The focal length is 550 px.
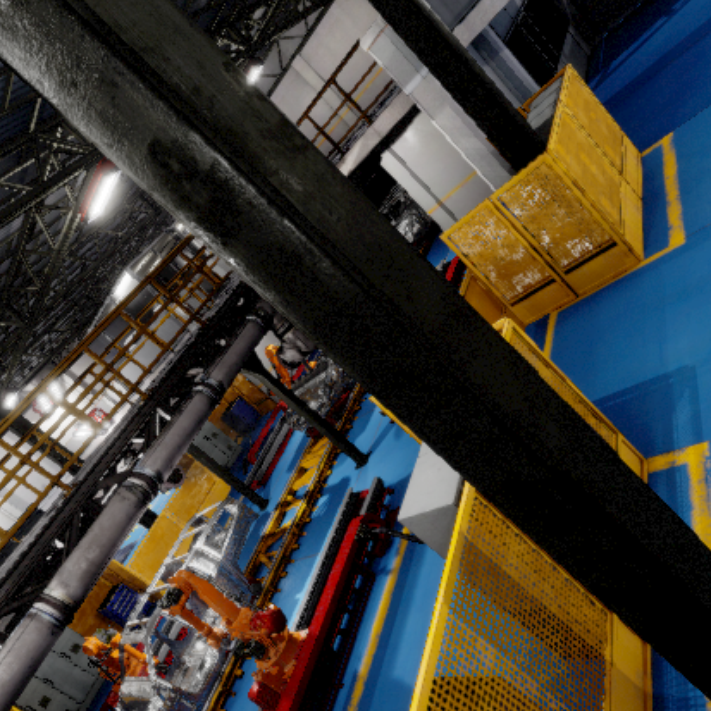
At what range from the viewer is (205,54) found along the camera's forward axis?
6.74 ft

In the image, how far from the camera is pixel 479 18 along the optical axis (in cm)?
1149

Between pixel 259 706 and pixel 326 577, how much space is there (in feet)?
7.00

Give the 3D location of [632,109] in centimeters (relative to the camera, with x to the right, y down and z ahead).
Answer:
(614, -545, 1410)

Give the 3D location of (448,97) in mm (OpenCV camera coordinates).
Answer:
(1779, -5167, 12221)

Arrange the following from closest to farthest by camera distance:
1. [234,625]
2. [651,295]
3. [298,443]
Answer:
[234,625], [651,295], [298,443]

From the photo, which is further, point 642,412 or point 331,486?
point 331,486

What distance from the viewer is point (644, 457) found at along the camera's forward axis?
244 inches

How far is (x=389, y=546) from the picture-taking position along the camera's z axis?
329 inches

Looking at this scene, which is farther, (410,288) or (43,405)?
(43,405)

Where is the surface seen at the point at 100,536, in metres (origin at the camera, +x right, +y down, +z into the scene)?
(-3.36, 2.39, 6.68)

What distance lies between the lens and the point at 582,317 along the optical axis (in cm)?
913

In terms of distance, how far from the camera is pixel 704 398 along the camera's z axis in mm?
6216

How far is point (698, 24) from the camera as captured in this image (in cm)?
1482

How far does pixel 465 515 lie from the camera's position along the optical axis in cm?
384

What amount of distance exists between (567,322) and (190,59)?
8350mm

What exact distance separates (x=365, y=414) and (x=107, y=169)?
309 inches

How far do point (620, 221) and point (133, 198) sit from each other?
1809 centimetres

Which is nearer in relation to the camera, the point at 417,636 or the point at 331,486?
the point at 417,636

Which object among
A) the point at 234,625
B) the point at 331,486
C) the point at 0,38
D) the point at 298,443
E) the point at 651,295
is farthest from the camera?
the point at 298,443

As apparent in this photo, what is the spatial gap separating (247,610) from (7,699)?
3111 millimetres

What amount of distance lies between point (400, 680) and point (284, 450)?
32.8 feet

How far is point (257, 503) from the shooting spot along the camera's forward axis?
13.6 meters
